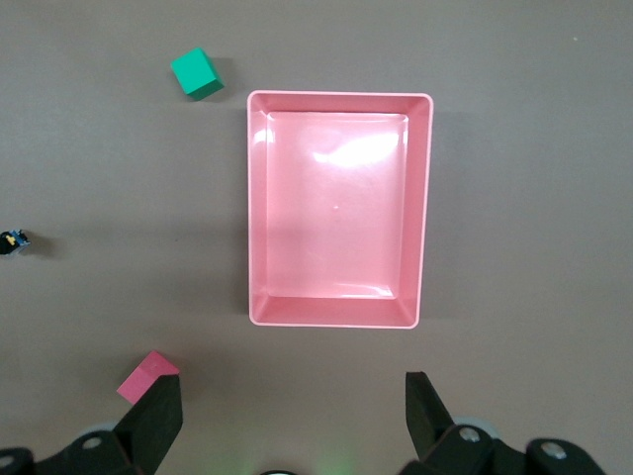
Give the depth of the green cube located at (199, 78) relative to the camera.
=> 53.7 cm, roughly.
Edge to edge, how wide is the green cube located at (199, 78)?
=> Around 5.2 cm across.
Between the pink tray located at (339, 158) and the green cube located at (199, 78), what's the distance?
=> My estimate is 23.3 cm.
How far away does the pink tray located at (339, 158) sit from the point where this was shot?
=> I'd say 59.9 cm.
